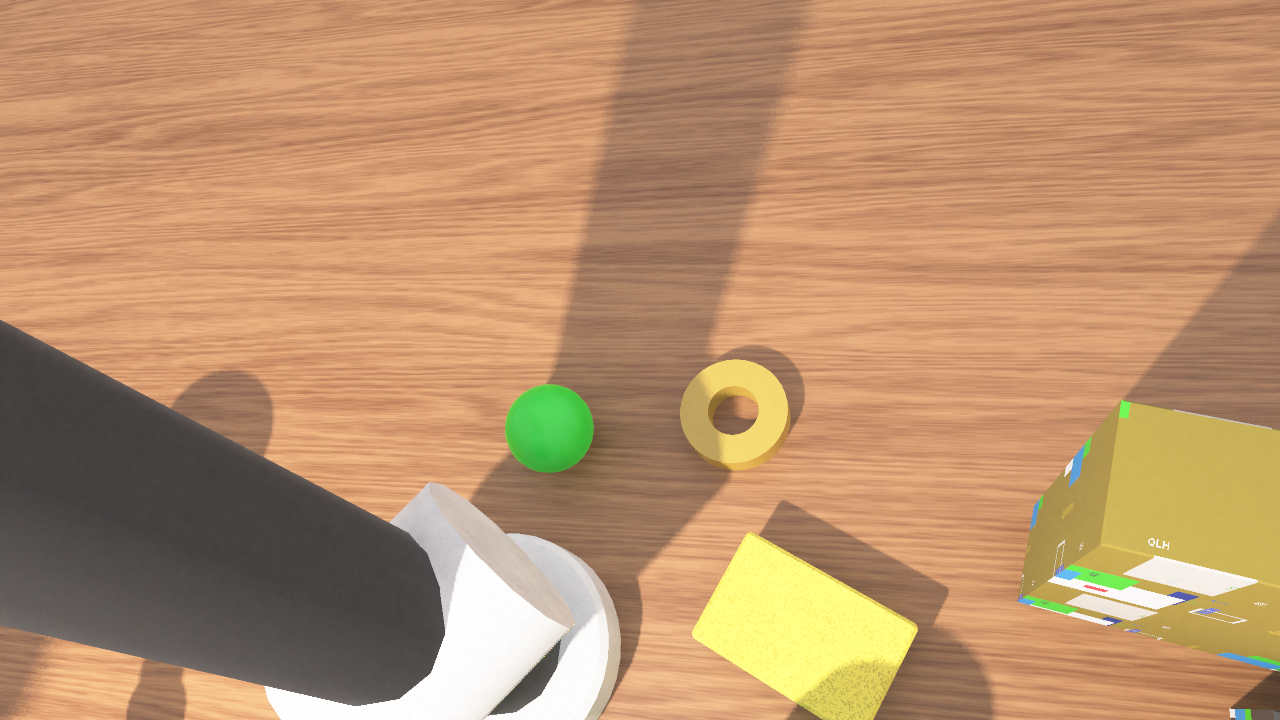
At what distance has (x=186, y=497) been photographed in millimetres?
269

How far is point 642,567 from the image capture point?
54.7cm

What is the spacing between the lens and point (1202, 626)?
395 millimetres

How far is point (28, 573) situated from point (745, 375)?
0.40m

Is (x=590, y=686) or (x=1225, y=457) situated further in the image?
(x=590, y=686)

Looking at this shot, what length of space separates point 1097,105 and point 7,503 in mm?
621

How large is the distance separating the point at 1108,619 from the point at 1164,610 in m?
0.07

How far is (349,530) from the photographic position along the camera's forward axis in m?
0.34

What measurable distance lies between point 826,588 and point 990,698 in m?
0.10

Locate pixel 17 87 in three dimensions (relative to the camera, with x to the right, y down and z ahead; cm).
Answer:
(-61.4, -26.9, 86.6)

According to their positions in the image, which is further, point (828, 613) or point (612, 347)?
point (612, 347)

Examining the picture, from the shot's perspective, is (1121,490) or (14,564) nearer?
(14,564)

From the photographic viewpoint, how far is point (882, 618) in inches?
18.50

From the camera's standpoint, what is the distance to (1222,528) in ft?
0.99

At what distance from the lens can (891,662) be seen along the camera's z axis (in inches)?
18.16

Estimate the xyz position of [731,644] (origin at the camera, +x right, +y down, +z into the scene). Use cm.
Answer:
(5.0, 15.7, 48.4)

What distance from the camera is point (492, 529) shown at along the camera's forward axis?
1.521ft
